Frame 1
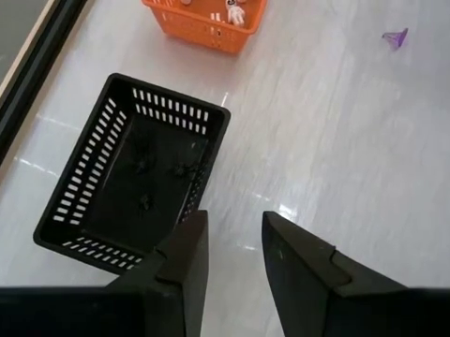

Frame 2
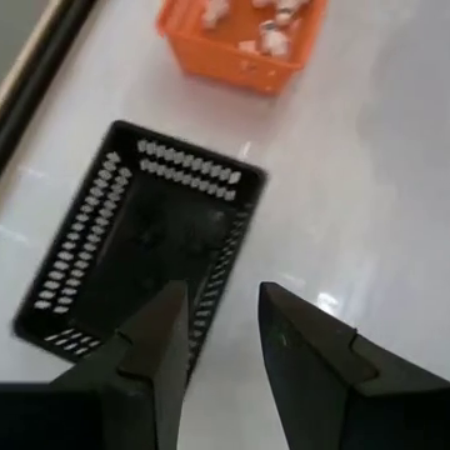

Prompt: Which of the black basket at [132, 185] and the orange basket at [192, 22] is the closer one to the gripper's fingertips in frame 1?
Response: the black basket

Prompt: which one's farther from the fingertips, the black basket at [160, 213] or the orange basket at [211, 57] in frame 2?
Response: the orange basket

